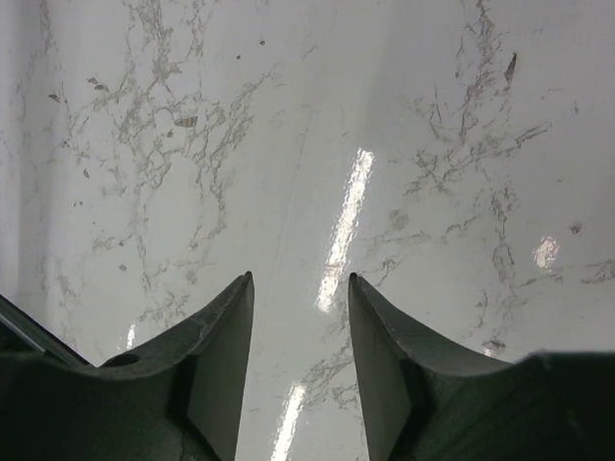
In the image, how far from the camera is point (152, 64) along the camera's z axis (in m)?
0.333

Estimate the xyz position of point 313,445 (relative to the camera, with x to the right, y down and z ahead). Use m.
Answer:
(0.005, 0.174, 0.314)

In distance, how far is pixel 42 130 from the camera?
421 mm

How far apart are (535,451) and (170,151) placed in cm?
34.6

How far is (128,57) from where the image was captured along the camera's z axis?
1.133 feet

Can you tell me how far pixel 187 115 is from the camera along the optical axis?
12.74 inches

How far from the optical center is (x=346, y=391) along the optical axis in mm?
292

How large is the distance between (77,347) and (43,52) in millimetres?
329

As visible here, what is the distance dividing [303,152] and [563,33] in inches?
6.43

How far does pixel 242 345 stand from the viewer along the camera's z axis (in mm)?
122

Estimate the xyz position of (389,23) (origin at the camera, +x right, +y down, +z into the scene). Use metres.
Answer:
(0.051, -0.128, 0.239)

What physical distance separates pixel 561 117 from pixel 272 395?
0.285 metres

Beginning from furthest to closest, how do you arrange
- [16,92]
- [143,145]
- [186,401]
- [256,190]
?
[16,92] → [143,145] → [256,190] → [186,401]

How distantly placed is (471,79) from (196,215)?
23.2cm

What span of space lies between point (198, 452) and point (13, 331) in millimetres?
588

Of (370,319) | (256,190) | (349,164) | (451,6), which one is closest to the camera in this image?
(370,319)

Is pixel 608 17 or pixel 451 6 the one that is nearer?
pixel 608 17

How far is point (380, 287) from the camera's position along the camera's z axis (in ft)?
0.877

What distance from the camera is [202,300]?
0.347 m

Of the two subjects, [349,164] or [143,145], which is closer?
[349,164]

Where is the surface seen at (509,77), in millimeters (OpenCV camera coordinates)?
(112, -85, 214)

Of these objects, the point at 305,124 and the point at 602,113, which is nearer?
the point at 602,113

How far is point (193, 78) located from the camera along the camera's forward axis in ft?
1.034
